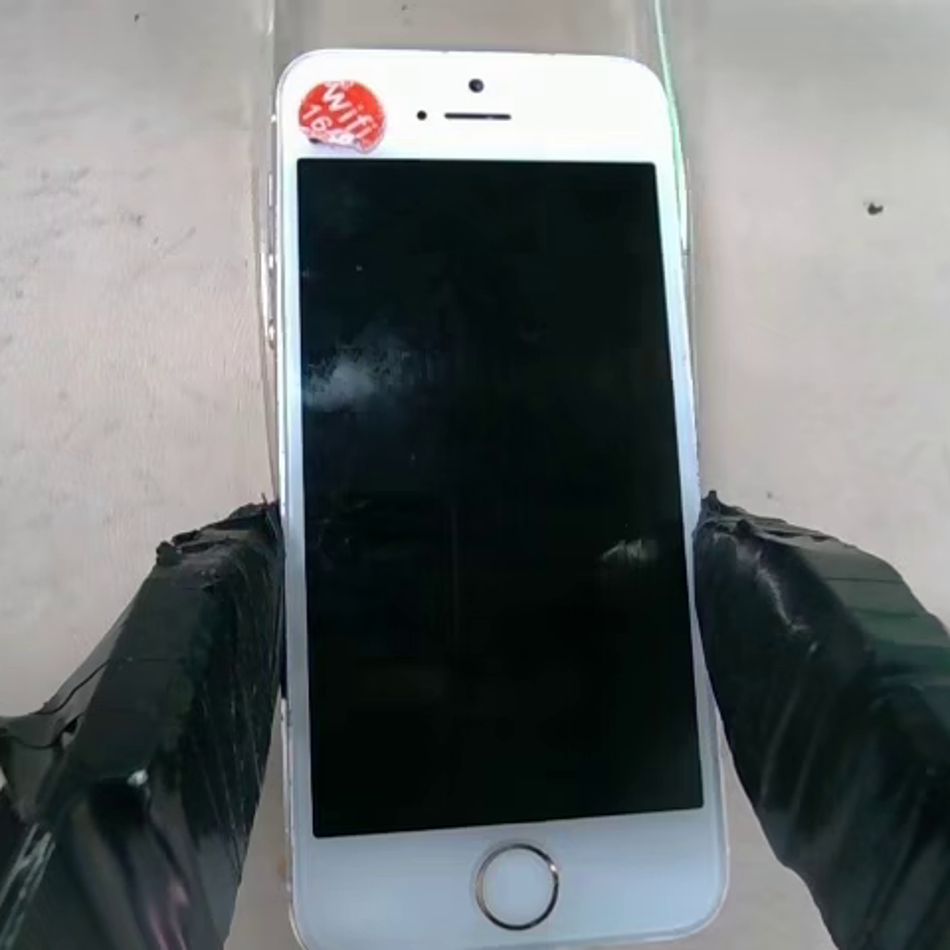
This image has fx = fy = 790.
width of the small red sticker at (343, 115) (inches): 0.5
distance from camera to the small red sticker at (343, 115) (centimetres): 10.8
